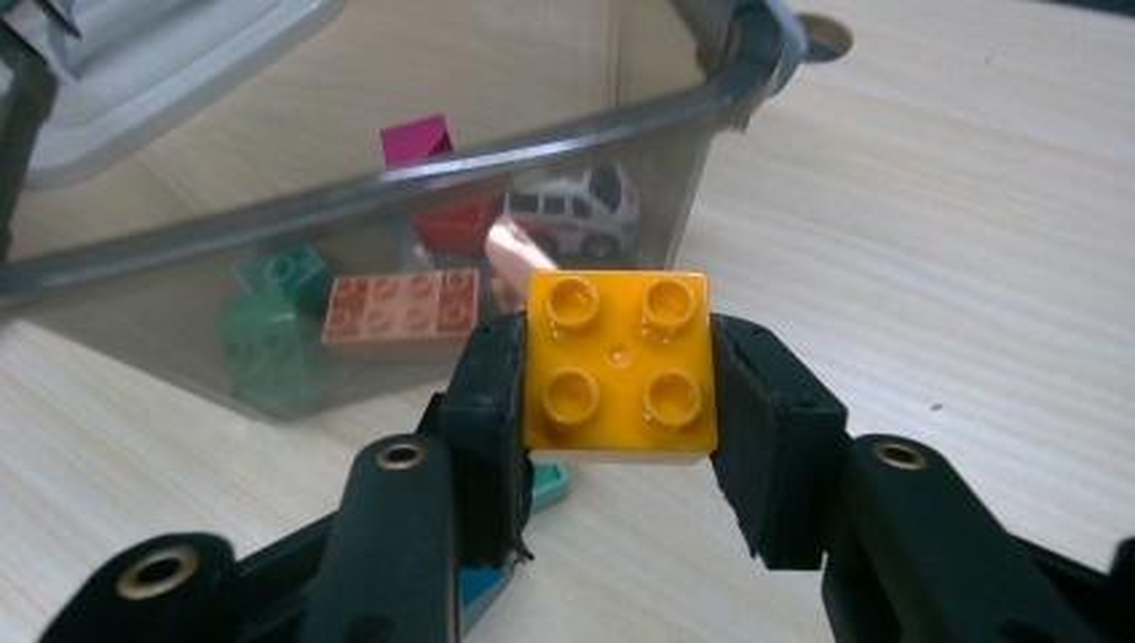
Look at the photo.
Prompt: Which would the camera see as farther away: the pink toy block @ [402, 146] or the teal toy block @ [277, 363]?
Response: the pink toy block

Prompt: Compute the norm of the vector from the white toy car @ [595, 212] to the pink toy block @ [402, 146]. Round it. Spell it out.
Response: fourteen centimetres

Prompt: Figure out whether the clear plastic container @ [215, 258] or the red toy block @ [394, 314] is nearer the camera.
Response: the clear plastic container

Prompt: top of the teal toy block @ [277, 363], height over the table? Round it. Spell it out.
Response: nine centimetres

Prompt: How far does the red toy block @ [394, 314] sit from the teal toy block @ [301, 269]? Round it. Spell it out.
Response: four centimetres

